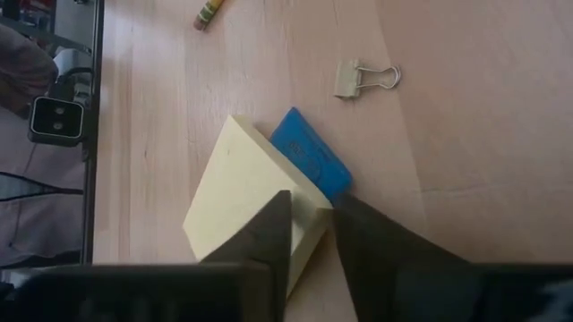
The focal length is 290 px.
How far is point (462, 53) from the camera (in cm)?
9.4
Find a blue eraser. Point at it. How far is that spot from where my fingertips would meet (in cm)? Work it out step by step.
Where the fingertips would meet: at (312, 210), depth: about 10.9 cm
Blue eraser: at (309, 154), depth: about 12.2 cm
Ahead = object depth - fingertip depth = 12.2 - 10.9 = 1.3 cm
Right of the fingertips: about 0.0 cm
Down from the fingertips: about -2.1 cm
Straight-line distance = sqrt(ahead^2 + right^2 + down^2) = sqrt(1.3^2 + 0.0^2 + (-2.1)^2) = 2.5 cm
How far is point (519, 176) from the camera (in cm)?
8.1
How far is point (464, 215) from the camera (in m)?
0.089
